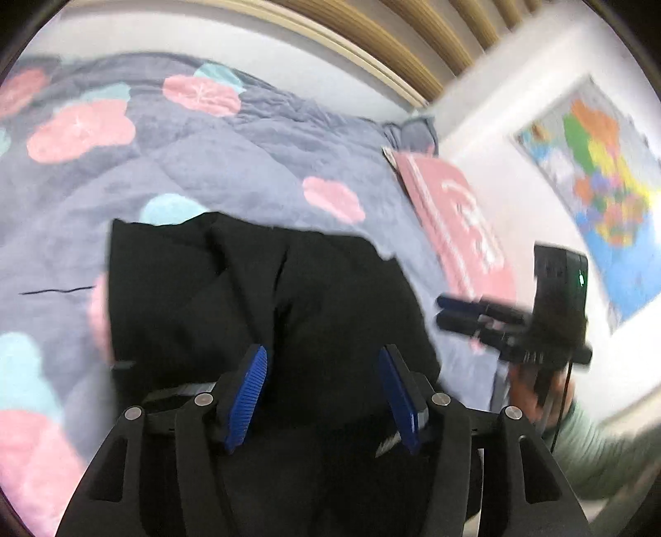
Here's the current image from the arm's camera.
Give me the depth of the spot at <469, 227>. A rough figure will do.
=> 0.71 metres
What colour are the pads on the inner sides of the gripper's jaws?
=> The pads on the gripper's jaws are blue.
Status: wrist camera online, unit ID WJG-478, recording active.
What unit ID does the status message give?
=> WJG-478
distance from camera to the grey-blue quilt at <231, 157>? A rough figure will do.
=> 0.42 metres
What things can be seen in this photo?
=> A patterned quilt, black cloth, a pillow, a wall map, gripper jaws, and a hand with another device
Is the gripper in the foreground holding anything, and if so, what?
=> Nothing appears gripped; its jaws are open over black fabric
